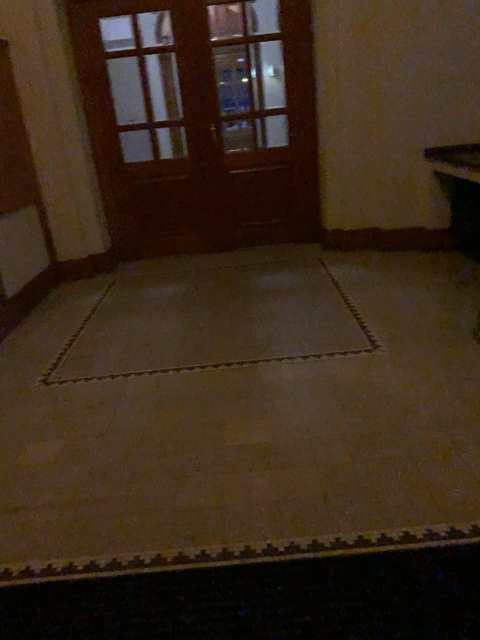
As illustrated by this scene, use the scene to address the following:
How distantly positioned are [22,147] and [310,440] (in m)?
3.70

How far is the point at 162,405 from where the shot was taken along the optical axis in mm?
2902

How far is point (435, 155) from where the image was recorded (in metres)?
4.85

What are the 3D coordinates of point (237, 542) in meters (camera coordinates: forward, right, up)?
(1.91, 0.00, -0.82)

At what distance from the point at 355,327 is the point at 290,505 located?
179cm

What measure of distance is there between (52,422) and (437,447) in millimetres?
1937

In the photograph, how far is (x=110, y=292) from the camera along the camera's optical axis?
196 inches

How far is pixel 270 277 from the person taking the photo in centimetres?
491

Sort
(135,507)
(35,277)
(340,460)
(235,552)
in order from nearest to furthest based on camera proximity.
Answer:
(235,552) < (135,507) < (340,460) < (35,277)

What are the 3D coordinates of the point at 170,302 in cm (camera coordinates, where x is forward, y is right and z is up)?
(452, -58, 9)

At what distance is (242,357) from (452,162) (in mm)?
2785

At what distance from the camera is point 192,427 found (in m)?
2.66

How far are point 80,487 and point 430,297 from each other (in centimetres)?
285

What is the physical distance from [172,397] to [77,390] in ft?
2.06

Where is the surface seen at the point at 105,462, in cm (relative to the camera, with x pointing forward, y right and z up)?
(245, -62, -69)

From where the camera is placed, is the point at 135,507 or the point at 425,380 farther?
the point at 425,380

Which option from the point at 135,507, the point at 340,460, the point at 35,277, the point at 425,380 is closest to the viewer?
the point at 135,507

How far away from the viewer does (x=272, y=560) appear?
5.97 ft

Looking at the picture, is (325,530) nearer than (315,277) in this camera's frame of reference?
Yes

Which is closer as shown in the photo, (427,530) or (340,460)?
(427,530)

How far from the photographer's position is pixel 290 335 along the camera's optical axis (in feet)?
11.9

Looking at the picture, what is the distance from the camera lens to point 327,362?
3.19 m

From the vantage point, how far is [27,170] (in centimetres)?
472
